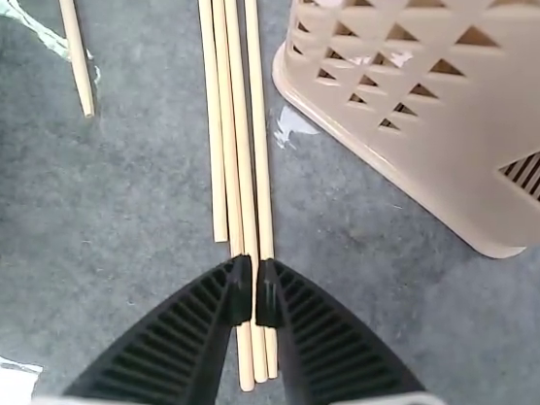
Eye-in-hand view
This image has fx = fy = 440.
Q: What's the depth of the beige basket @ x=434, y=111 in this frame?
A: 0.139m
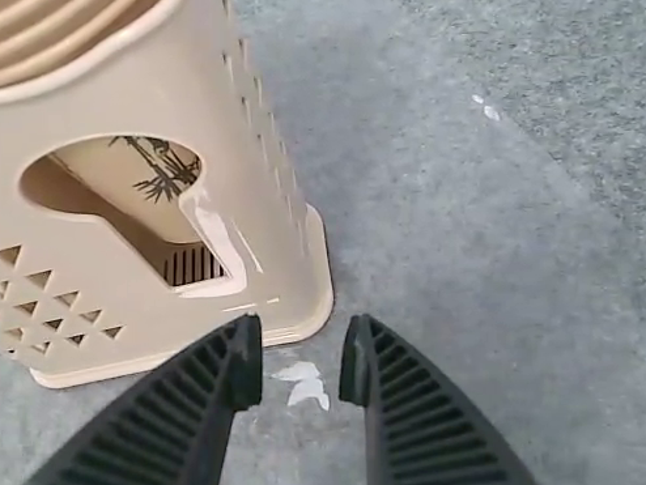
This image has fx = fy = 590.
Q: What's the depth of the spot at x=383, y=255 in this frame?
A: 0.269m
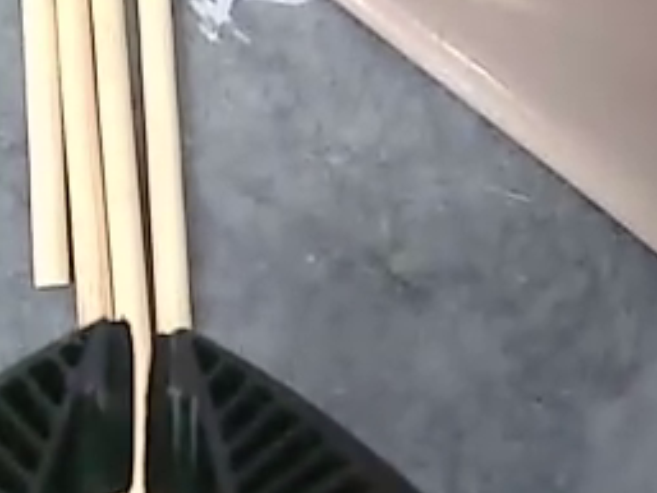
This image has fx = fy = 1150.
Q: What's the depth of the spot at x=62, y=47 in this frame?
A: 0.190m
